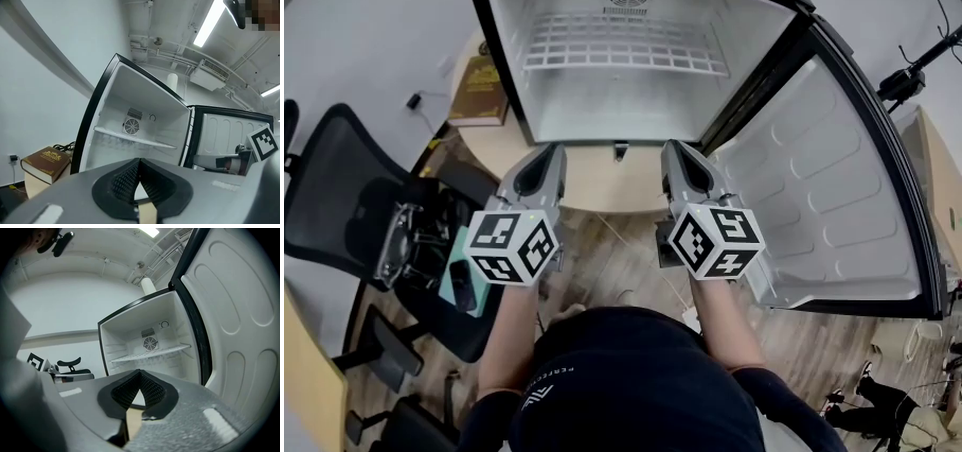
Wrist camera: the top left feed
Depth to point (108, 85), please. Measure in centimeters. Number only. 19.8
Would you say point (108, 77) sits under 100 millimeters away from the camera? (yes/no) no
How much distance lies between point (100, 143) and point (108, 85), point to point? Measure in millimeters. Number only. 290
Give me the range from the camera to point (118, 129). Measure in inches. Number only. 15.8
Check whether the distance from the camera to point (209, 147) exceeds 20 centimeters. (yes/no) yes
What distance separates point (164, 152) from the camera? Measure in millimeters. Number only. 399
